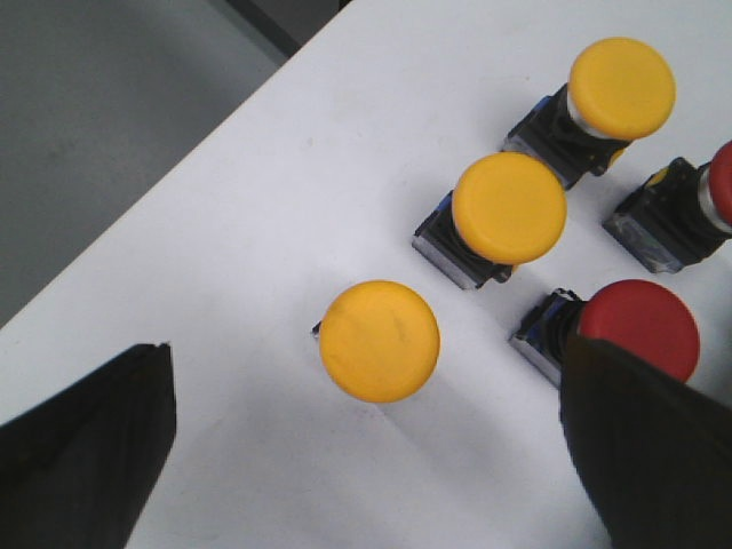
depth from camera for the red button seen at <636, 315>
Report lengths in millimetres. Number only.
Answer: 181
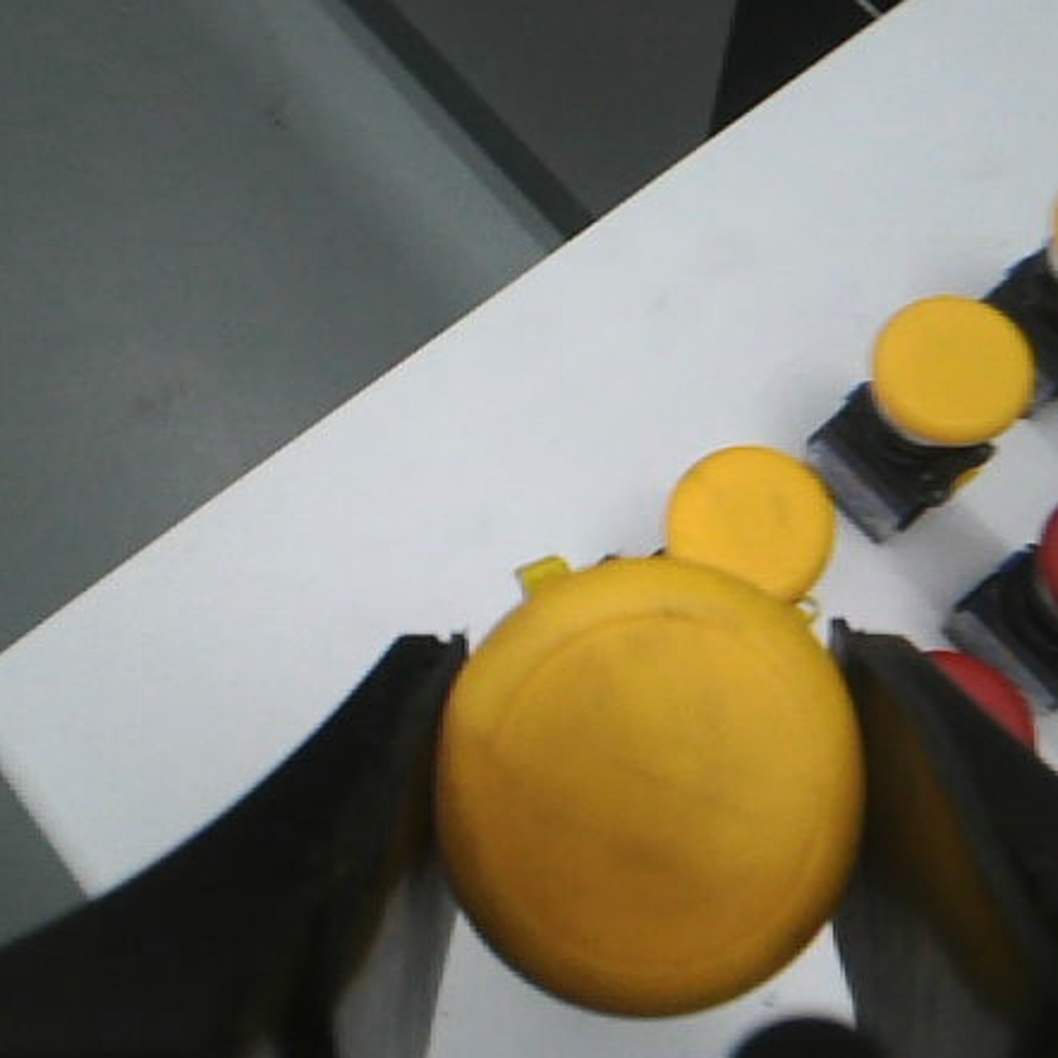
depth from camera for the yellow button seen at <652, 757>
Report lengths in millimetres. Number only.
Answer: 101
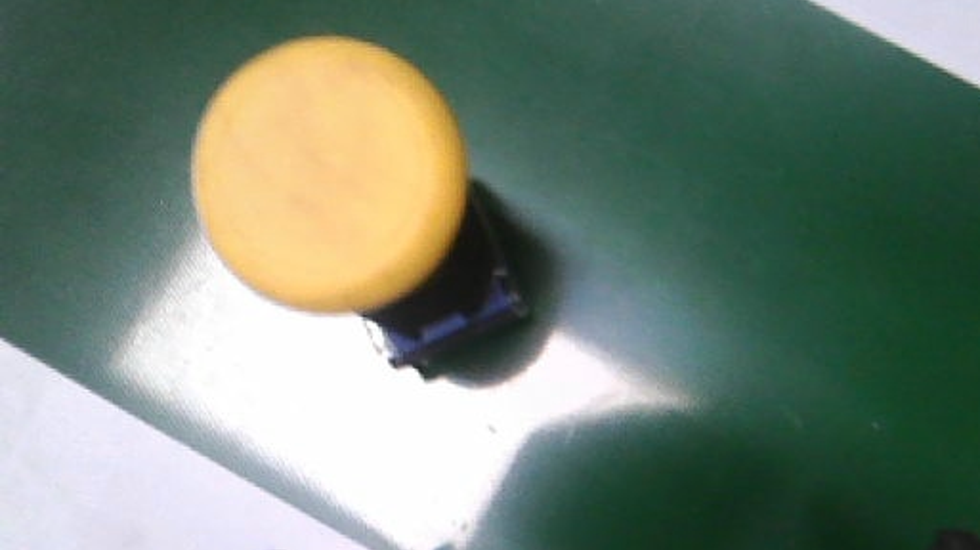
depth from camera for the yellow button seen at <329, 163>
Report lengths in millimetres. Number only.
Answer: 119
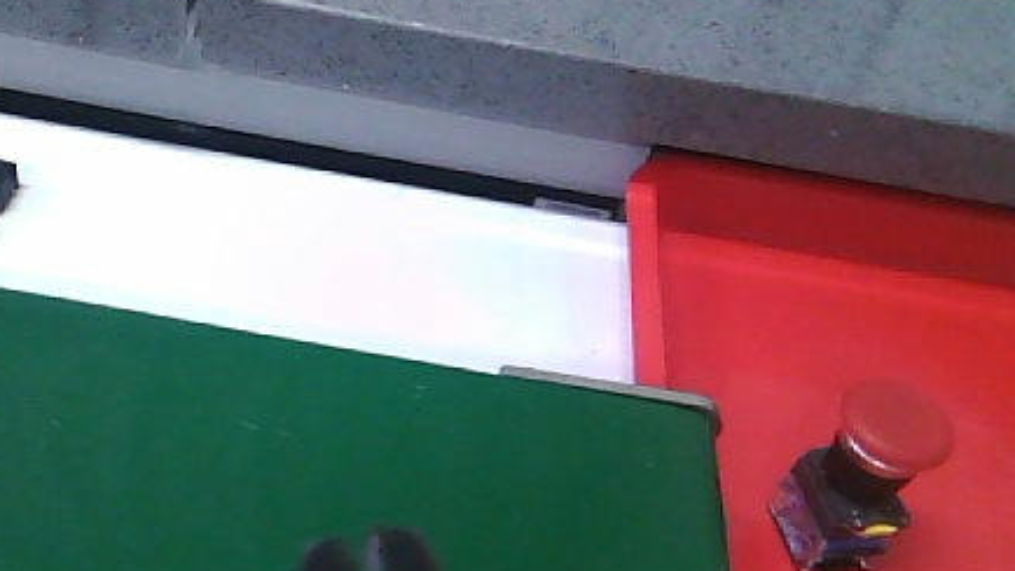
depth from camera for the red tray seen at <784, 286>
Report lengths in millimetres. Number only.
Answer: 554
